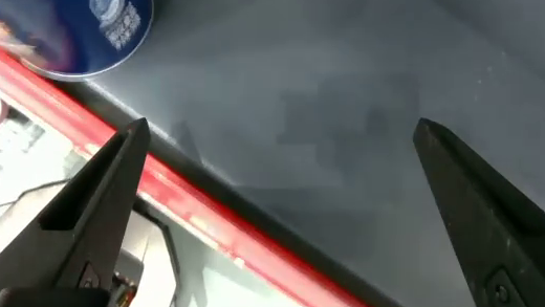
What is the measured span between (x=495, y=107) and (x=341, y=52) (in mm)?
85

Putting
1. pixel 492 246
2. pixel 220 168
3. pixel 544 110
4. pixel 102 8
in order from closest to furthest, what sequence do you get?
1. pixel 492 246
2. pixel 102 8
3. pixel 220 168
4. pixel 544 110

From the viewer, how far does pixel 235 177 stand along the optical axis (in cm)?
15.7

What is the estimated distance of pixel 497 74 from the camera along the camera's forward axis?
185mm

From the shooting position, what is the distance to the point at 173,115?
156mm

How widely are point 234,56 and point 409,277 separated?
0.436 ft

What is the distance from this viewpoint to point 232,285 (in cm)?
106.6

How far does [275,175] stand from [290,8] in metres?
0.084

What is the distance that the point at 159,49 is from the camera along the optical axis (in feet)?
0.522

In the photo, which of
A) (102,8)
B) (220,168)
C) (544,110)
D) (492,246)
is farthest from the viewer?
(544,110)

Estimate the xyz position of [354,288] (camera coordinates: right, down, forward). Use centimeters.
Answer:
(3.8, 6.3, 16.3)

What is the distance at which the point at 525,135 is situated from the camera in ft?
0.602

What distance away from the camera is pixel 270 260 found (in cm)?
15.9

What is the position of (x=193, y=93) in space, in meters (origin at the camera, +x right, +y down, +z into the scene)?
(-0.037, -0.028, 0.159)

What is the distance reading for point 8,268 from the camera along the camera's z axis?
0.231 ft

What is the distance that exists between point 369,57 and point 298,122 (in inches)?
2.00

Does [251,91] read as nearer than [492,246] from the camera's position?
No

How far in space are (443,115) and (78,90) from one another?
177 millimetres

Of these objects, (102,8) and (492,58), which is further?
(492,58)

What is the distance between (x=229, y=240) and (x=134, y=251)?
2.628 ft

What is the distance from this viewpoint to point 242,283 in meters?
1.067

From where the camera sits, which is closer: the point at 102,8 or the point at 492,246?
the point at 492,246

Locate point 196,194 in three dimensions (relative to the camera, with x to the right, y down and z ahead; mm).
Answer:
(-34, 19, 157)
